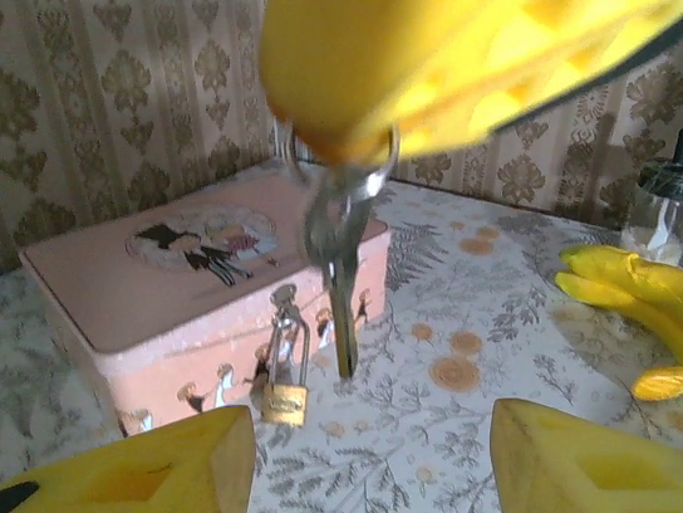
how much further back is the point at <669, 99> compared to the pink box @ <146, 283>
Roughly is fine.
0.21m.
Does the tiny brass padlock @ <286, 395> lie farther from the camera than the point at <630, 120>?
No.
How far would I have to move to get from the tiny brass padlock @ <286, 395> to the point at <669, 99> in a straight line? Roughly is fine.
0.55m.
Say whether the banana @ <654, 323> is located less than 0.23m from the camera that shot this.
No.
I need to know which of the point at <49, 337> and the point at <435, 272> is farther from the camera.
The point at <435, 272>.
